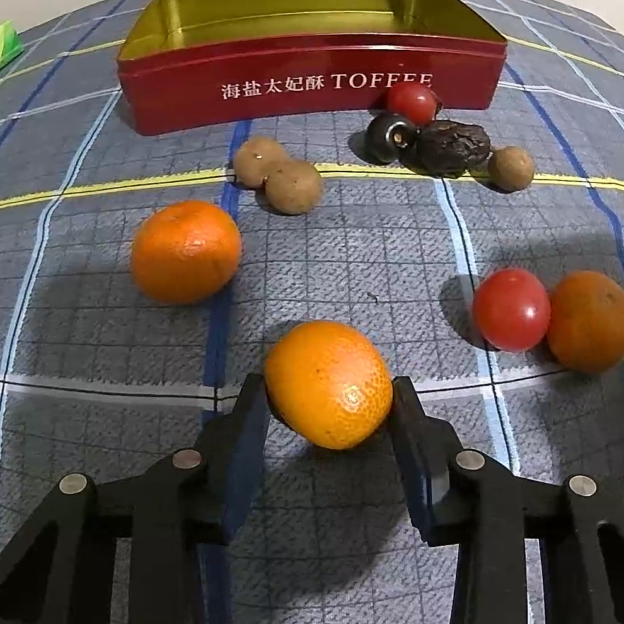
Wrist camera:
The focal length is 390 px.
Jaw opening for the orange at (326, 377) in centimetres? around 3.9 cm
